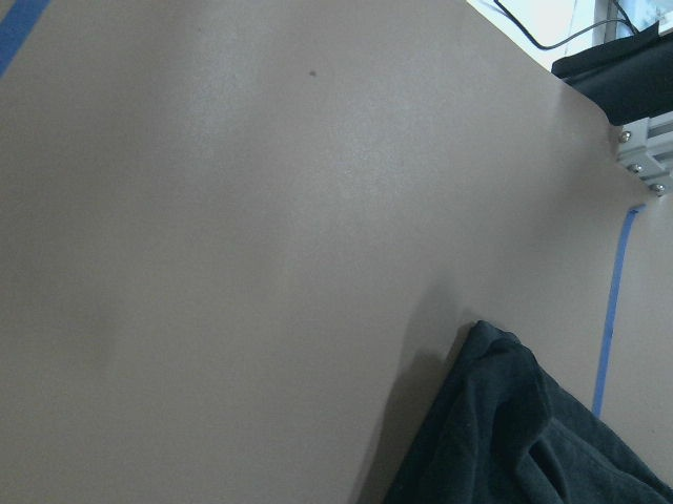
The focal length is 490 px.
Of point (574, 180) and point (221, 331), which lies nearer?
point (221, 331)

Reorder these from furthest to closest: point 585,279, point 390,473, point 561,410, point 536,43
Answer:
1. point 536,43
2. point 585,279
3. point 561,410
4. point 390,473

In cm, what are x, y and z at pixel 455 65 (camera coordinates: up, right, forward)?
(12.2, 7.7, 31.6)

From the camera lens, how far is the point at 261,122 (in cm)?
24.5

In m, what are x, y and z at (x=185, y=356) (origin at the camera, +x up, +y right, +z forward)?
(-0.045, -0.066, 0.214)

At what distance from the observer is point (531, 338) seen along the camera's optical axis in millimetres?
321

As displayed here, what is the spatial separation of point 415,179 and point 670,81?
0.737 ft

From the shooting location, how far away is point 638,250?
1.280 ft

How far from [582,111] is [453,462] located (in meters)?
0.28

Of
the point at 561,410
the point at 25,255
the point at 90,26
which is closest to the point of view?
the point at 25,255

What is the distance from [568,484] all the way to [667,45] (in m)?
0.31

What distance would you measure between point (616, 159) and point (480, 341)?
0.21 meters

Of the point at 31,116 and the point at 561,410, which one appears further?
the point at 561,410

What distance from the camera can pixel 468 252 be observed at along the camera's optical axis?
0.990ft

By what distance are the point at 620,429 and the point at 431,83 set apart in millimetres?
282

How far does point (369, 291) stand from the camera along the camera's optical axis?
10.39 inches

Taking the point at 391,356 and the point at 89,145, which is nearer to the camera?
the point at 89,145

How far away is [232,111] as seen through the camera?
238 millimetres

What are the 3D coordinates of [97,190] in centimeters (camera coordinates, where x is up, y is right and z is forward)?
(2.7, -10.0, 20.5)

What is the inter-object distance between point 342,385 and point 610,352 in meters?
0.23

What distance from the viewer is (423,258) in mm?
284

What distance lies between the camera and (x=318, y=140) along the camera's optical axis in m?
0.26

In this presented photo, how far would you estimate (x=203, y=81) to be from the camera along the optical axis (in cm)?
23.3
